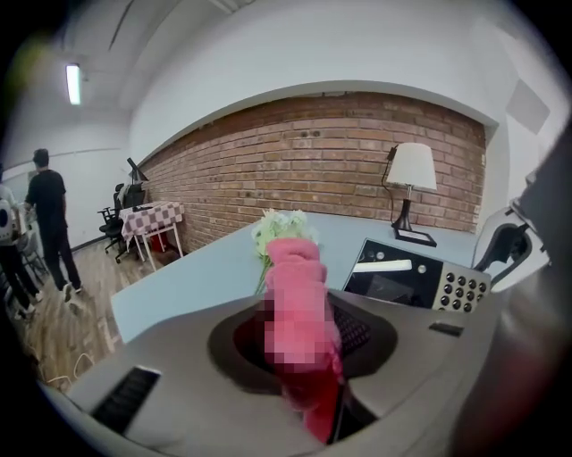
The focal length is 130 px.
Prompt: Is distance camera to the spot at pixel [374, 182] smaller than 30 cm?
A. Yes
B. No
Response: B

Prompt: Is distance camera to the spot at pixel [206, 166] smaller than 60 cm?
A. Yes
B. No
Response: B

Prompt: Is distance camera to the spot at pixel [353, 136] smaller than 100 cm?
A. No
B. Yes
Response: B

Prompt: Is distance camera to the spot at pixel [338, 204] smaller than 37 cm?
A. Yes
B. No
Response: B

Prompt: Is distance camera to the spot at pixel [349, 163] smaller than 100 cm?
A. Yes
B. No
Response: A

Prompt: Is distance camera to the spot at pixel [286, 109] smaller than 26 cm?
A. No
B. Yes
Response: A

